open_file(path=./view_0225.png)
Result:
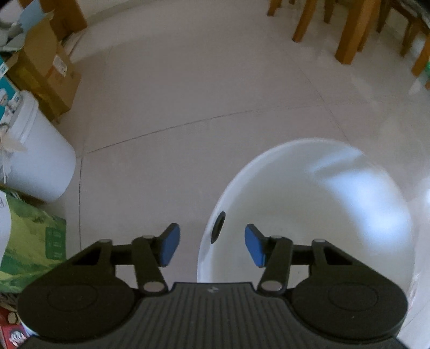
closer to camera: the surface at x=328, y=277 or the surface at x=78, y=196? The surface at x=328, y=277
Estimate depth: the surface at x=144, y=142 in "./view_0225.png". 19 inches
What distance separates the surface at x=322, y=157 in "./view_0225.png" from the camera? 7 inches
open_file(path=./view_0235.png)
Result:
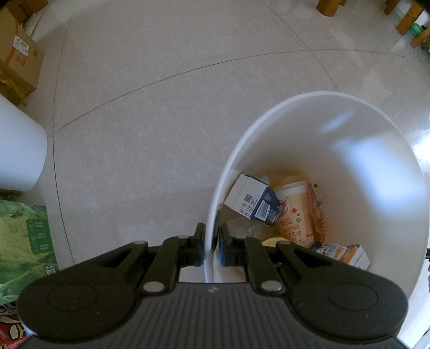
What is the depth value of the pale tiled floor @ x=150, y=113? 15 inches
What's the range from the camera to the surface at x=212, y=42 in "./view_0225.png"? 26 inches
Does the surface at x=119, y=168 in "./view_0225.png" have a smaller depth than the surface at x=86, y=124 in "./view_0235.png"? No
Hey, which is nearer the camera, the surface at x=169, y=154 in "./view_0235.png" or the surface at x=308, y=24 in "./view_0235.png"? The surface at x=169, y=154 in "./view_0235.png"
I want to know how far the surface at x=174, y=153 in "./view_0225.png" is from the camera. 19 inches
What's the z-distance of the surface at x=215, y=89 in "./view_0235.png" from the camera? 16 inches
